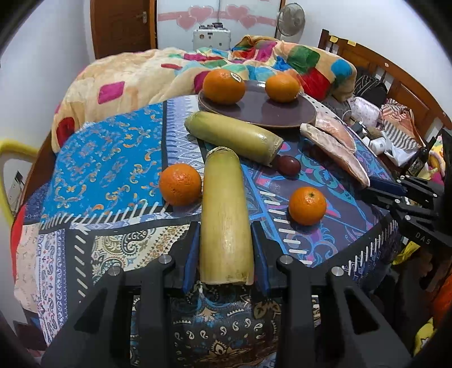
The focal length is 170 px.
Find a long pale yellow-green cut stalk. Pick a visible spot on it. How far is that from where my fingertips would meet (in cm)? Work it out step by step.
Where the fingertips would meet: at (226, 228), depth ≈ 13.1 cm
Long pale yellow-green cut stalk: at (225, 215), depth ≈ 10.8 cm
Ahead = object depth - fingertip depth = 10.8 - 13.1 = -2.3 cm
Right of the fingertips ≈ -0.1 cm
Down from the fingertips ≈ -1.4 cm
Total distance = sqrt(ahead^2 + right^2 + down^2) = sqrt((-2.3)^2 + (-0.1)^2 + (-1.4)^2) = 2.7 cm
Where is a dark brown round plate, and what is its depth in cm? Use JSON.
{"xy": [282, 113], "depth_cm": 25.6}
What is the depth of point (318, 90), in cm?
52.7
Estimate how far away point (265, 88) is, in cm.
27.1
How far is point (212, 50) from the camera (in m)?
0.802
